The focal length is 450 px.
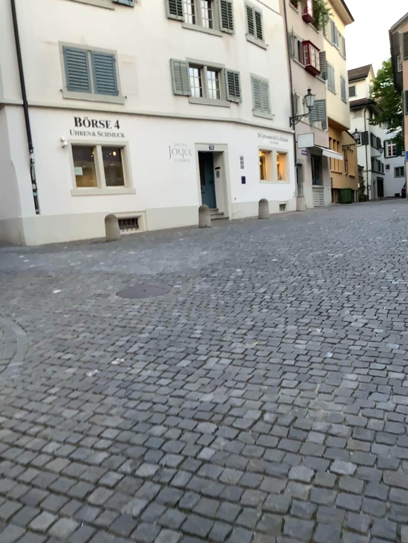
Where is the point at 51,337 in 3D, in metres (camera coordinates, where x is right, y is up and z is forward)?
(-1.53, -0.72, 4.57)

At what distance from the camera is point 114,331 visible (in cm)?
458

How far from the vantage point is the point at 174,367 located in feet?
11.5

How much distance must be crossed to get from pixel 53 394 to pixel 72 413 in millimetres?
384

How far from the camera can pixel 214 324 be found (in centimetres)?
447

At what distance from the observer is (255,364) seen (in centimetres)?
338

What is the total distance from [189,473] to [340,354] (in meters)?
1.67

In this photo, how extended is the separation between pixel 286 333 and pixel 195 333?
2.81ft

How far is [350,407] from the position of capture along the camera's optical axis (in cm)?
263

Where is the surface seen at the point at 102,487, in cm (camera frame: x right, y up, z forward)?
(-48, -106, 215)

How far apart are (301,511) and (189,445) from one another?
739 mm

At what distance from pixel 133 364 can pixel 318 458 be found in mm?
1816

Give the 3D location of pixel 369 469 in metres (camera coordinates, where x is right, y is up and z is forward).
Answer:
(0.76, -0.93, 2.08)

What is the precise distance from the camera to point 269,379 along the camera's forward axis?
3.10 m

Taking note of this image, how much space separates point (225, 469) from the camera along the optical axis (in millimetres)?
2191

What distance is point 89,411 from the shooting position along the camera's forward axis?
9.53 feet

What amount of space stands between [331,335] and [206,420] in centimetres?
161

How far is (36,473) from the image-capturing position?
2.33 meters
